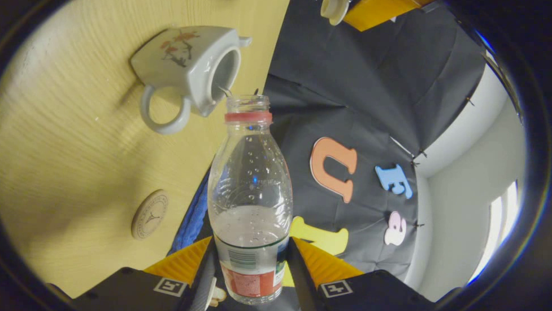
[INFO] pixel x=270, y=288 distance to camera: 0.113m.
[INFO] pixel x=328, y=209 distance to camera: 0.770m.
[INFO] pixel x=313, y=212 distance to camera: 0.728m.
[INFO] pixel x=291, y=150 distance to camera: 0.836m.
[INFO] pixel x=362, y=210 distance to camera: 0.847m.
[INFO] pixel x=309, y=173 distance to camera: 0.817m.
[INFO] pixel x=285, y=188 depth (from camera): 0.112m.
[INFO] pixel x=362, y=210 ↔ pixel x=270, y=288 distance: 0.891m.
